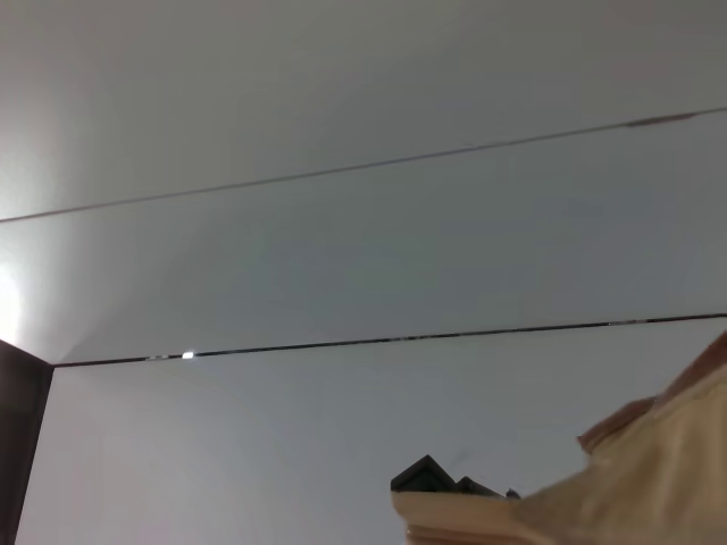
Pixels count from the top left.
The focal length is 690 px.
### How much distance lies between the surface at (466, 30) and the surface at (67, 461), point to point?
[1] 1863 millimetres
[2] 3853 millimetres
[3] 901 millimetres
[3]

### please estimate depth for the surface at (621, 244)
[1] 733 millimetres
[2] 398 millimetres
[1]

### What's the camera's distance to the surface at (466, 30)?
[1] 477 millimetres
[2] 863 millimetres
[1]

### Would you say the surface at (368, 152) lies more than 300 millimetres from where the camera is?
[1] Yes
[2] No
[1]

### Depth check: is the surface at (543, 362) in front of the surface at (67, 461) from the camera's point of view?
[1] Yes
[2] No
[1]

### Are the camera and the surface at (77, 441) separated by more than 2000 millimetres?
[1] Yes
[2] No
[2]

